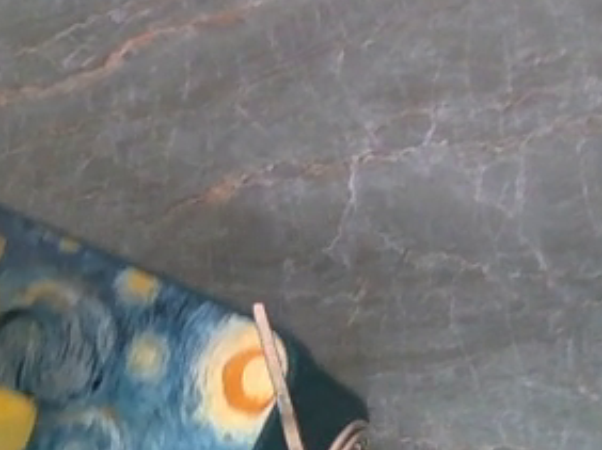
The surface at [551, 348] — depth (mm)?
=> It's 292 millimeters away.
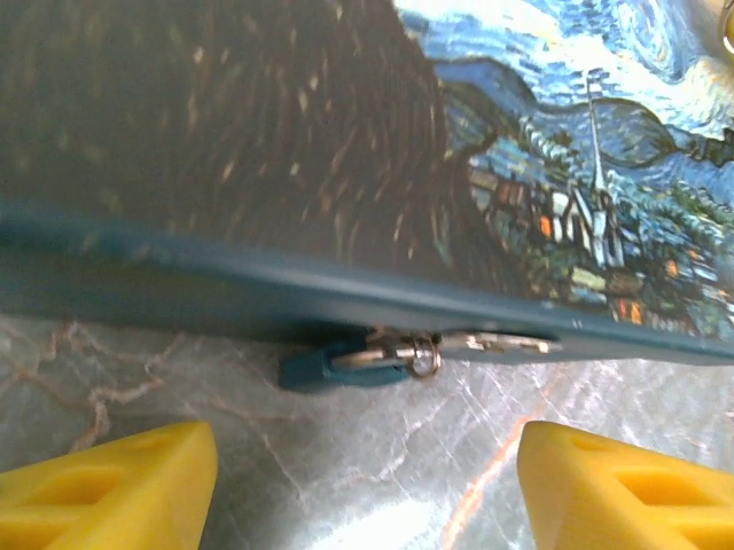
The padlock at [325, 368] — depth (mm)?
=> It's 95 millimeters away.
